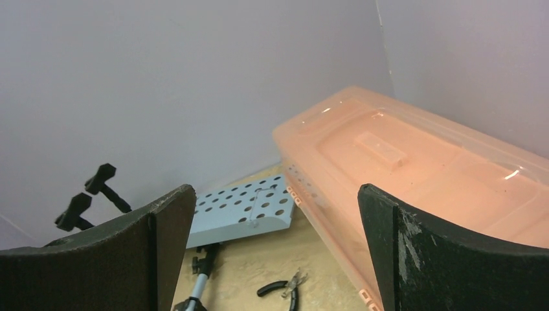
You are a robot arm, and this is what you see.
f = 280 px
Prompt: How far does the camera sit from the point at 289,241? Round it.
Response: 0.58 metres.

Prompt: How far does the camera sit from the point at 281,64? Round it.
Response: 0.69 metres.

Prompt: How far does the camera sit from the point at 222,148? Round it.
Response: 0.79 metres.

